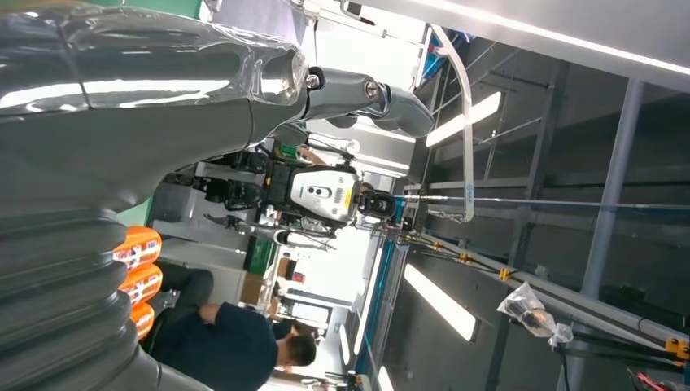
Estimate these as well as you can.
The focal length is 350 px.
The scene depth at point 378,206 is 1.66 metres.
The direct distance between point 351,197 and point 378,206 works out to 0.21 metres.
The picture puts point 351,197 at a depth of 1.50 metres.
